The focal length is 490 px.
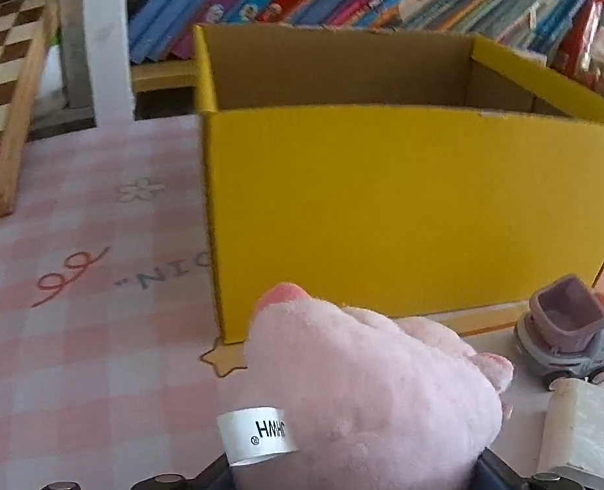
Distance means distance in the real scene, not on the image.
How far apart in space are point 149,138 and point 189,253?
0.196m

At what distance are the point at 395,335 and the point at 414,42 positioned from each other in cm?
32.1

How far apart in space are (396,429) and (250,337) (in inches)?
1.78

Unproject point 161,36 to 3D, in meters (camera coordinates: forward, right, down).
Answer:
(0.517, -0.166, -0.247)

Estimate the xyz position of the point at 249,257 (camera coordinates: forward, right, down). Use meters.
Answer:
(0.205, -0.022, 0.005)

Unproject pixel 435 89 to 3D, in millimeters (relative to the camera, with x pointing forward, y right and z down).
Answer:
(396, 110, -138)

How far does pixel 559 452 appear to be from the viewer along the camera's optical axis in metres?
0.158

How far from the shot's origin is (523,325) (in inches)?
8.68

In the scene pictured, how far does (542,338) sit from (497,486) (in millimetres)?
136

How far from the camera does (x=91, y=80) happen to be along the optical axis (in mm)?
445

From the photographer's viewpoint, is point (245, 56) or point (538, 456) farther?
point (245, 56)

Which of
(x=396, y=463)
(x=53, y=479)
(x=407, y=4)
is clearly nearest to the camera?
(x=396, y=463)

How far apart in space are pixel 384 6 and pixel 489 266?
44.1 cm

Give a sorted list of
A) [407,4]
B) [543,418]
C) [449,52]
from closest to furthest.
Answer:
[543,418], [449,52], [407,4]

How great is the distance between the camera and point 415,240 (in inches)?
8.66

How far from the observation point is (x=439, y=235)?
0.222m

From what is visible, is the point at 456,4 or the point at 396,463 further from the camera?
the point at 456,4

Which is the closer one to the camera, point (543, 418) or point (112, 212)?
point (543, 418)

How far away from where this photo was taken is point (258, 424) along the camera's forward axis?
0.102m

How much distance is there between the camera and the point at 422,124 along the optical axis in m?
0.185

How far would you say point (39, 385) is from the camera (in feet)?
0.684

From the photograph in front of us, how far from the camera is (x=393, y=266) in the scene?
0.227m

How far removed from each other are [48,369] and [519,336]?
23.6 centimetres
